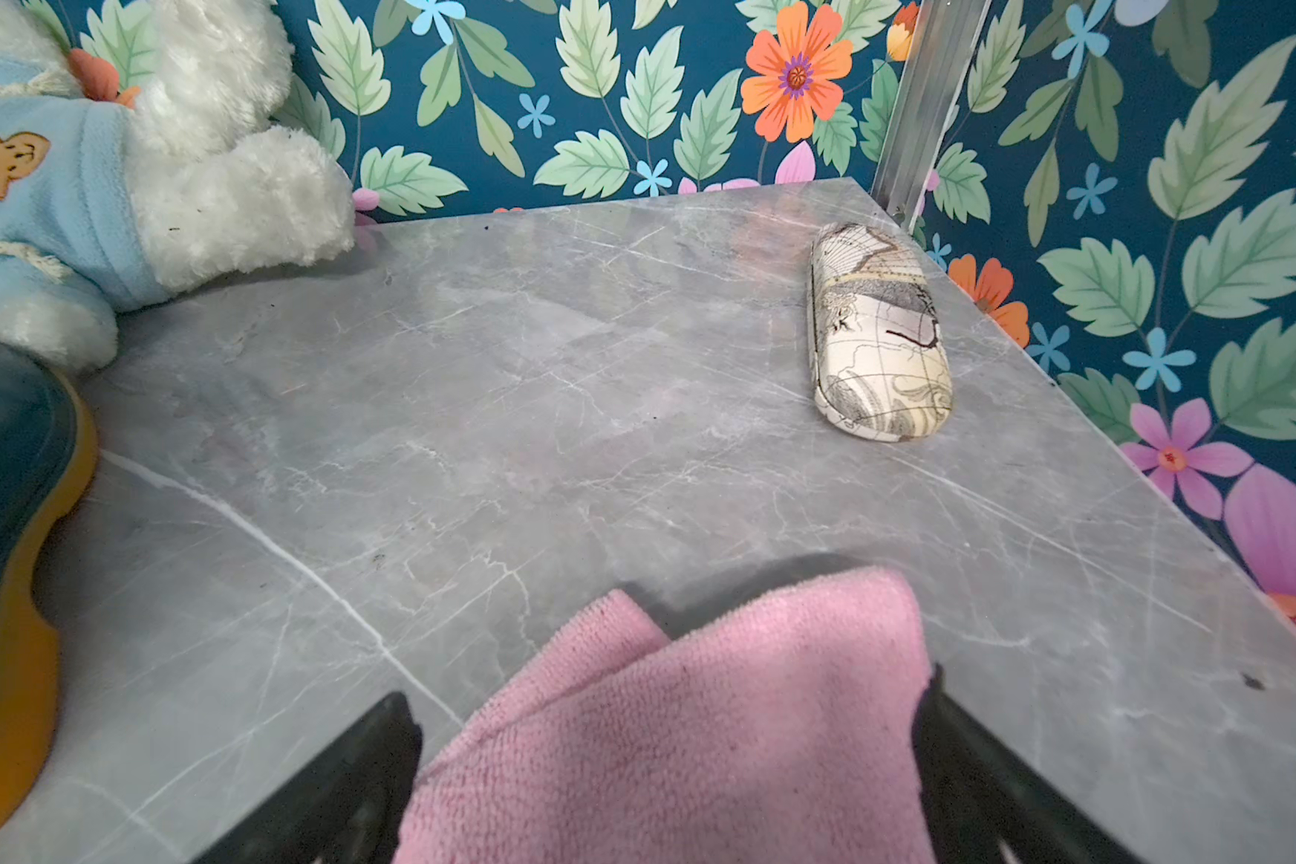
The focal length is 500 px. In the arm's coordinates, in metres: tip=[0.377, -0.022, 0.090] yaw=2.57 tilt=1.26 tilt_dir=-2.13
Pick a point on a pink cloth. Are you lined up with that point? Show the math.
Pink cloth: at (707, 759)
Where the gripper would land, going straight down: (653, 783)
Offset right in the image ≈ 0.014 m
Offset up in the image ≈ 0.006 m
Image right, in the arm's axes = (cos(yaw), sin(yaw)) = (cos(2.57), sin(2.57)) = (-0.841, 0.541)
Image up, in the arm's axes = (-sin(yaw), cos(yaw)) = (-0.541, -0.841)
Move = offset right · image right + offset up · image up = 0.014 · (-0.841, 0.541) + 0.006 · (-0.541, -0.841) = (-0.015, 0.003) m
New position = tip + move = (0.377, -0.022) + (-0.015, 0.003) = (0.362, -0.019) m
Length of the move = √((-0.015)² + 0.003²) = 0.015 m
Lined up (within 0.02 m)? 0.015 < 0.02, so yes
